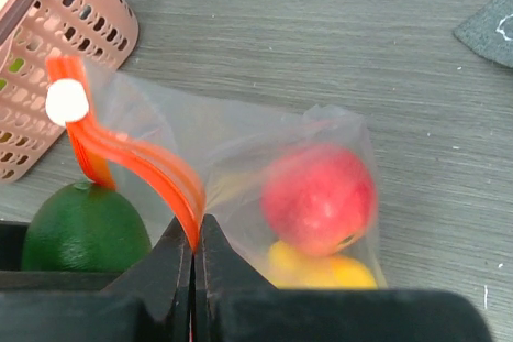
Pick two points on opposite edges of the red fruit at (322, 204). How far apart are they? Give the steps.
True size ≈ 8.9 cm
Edges: (296, 152), (343, 247)
Apparent size = sqrt((343 - 296)^2 + (247 - 152)^2) = 106 px
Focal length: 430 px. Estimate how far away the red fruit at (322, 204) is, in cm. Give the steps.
Depth = focal length * true size / apparent size = 430 * 8.9 / 106 = 36.1 cm
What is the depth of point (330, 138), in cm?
36.3
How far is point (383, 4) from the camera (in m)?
0.368
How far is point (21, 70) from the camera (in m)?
0.340
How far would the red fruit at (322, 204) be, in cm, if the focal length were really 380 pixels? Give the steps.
Depth = focal length * true size / apparent size = 380 * 8.9 / 106 = 31.9 cm
